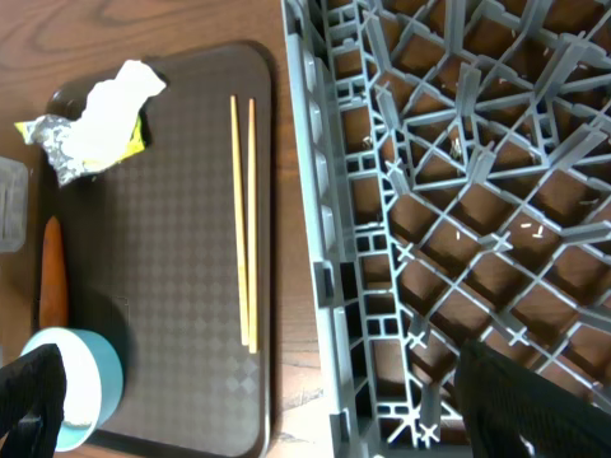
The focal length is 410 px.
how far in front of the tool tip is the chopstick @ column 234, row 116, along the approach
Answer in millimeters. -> 347 mm along the approach axis.
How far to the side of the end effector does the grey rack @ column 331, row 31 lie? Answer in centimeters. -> Close to 5.8 cm to the right.
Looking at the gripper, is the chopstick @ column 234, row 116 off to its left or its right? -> left
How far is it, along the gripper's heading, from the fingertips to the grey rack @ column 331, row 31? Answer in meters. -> I'd say 0.330 m.
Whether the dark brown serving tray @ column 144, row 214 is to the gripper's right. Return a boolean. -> false
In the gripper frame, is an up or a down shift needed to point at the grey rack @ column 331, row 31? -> In the tool frame, pointing straight at the grey rack @ column 331, row 31 requires the gripper to move up.
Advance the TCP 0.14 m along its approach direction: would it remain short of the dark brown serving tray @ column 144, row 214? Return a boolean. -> true
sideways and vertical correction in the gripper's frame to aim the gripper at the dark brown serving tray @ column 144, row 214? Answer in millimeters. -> It's 131 mm to the left and 101 mm down.
